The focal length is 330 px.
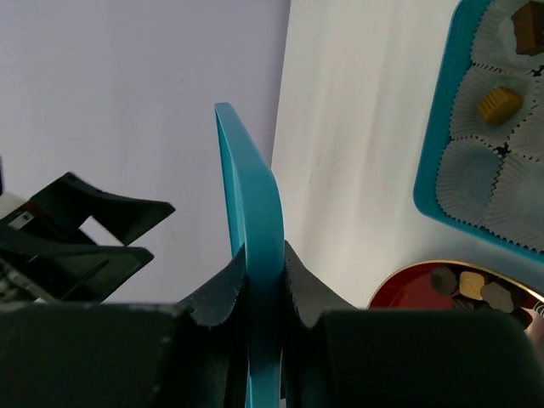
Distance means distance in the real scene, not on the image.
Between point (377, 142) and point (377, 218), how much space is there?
0.326ft

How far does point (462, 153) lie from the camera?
0.990ft

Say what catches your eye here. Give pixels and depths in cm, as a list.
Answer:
- teal box (435, 144): 29.9 cm

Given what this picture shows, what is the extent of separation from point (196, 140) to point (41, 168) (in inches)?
12.09

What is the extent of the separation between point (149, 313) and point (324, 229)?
541 mm

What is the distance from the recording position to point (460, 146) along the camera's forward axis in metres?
0.299

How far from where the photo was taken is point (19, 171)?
2.073ft

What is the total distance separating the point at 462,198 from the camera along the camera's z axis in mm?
312

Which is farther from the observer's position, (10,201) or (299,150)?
(299,150)

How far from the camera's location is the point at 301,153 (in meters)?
0.643

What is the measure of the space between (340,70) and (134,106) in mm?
413

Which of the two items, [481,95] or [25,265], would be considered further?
[481,95]

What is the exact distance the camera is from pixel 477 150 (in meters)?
0.290

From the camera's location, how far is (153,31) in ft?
2.087

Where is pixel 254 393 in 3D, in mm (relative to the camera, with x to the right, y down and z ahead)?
(-6, 64, 112)

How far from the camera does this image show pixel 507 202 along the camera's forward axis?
266mm

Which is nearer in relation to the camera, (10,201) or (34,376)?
(34,376)

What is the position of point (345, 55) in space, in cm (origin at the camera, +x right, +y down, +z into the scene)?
(11.0, -22.6, 50.5)
